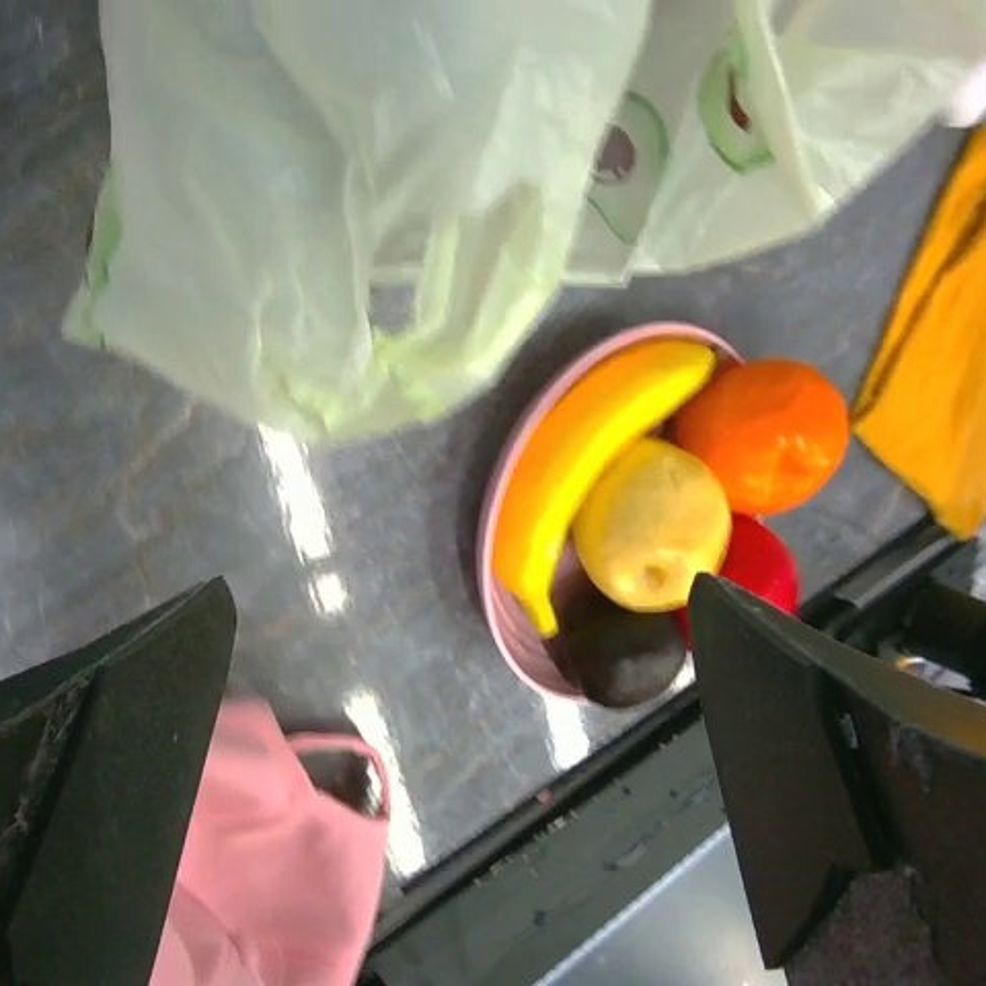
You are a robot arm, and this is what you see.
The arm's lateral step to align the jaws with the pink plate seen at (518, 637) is 2.7 centimeters to the right.
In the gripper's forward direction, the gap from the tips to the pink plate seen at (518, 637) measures 11.7 centimeters.
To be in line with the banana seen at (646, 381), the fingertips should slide 8.4 centimeters to the right.
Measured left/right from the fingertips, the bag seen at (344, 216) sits 2.9 centimeters to the left.
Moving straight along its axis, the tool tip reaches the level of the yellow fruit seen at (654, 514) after 13.9 centimeters.
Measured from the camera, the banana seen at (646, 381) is 37.2 centimeters away.
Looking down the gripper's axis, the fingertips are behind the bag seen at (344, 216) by 10.1 centimeters.
